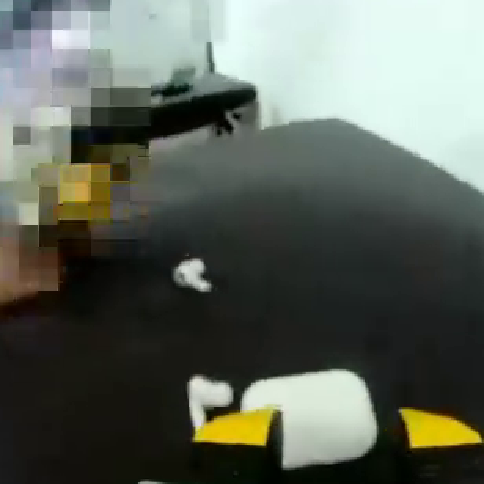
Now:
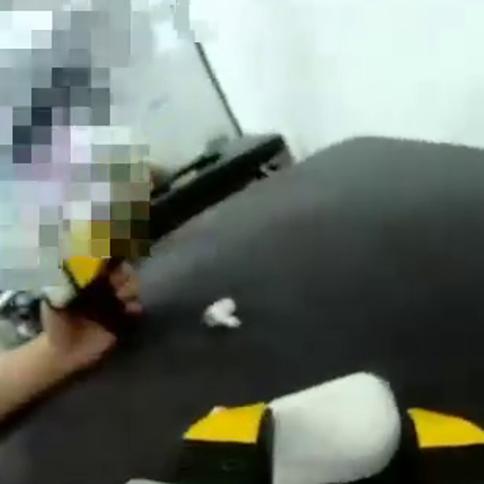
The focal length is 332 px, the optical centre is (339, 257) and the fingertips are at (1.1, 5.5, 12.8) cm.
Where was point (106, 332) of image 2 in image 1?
[60, 261]
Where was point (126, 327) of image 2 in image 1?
[83, 263]
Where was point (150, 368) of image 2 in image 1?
[105, 316]
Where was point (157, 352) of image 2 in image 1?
[113, 301]
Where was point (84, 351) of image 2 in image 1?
[34, 279]
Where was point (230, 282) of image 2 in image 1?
[201, 242]
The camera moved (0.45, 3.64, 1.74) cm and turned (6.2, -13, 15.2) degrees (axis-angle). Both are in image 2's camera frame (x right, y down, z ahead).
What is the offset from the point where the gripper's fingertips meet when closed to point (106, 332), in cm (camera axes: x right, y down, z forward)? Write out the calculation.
In image 1: (60, 261)
Lens distortion: too large to triangulate
Depth: about 24.5 cm
Right of the camera: about -21.5 cm
Down from the camera: about 6.9 cm
Offset = (right, down, depth) - fingertips = (-21.5, 6.9, 24.5) - (1.1, 5.5, 12.8) = (-22.6, 1.4, 11.7) cm
Between the fingers? no
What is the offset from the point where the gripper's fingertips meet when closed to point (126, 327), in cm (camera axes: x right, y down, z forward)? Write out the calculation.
In image 1: (83, 263)
Lens distortion: too large to triangulate
Depth: about 26.4 cm
Right of the camera: about -20.3 cm
Down from the camera: about 6.7 cm
Offset = (right, down, depth) - fingertips = (-20.3, 6.7, 26.4) - (1.1, 5.5, 12.8) = (-21.4, 1.2, 13.6) cm
Between the fingers? no
